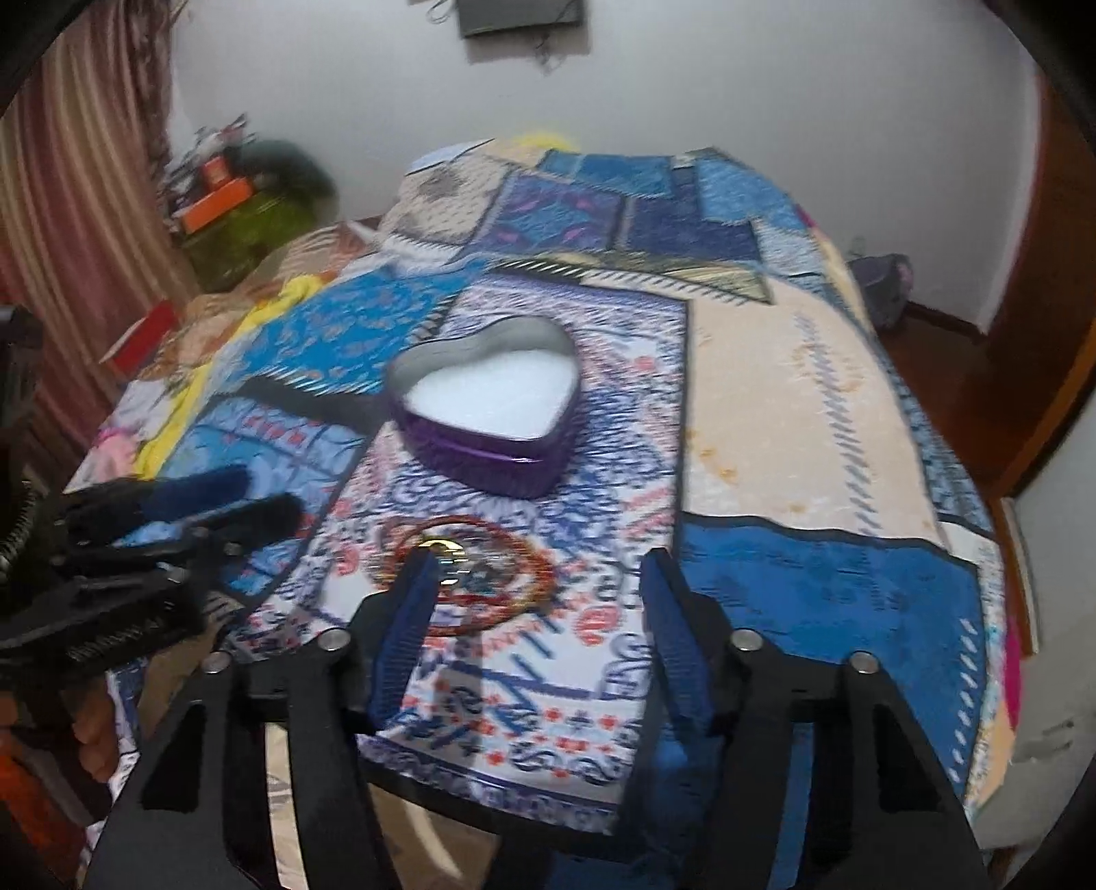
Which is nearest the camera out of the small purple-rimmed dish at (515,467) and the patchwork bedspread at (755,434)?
The small purple-rimmed dish is closest.
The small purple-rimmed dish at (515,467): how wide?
Best guess: 8.5 centimetres.
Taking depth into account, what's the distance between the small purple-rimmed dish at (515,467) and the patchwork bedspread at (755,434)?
~13.3 centimetres
